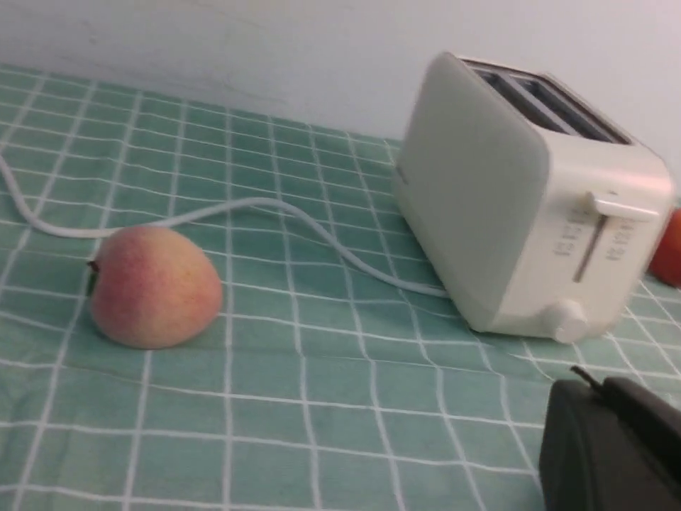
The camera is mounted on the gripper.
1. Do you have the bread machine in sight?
Yes.
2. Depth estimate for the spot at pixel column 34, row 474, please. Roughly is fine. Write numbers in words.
Twenty-nine centimetres.
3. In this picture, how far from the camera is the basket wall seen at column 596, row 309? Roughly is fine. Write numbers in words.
Not in this picture.
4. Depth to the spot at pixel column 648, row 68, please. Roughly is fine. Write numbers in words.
Eighty-two centimetres.
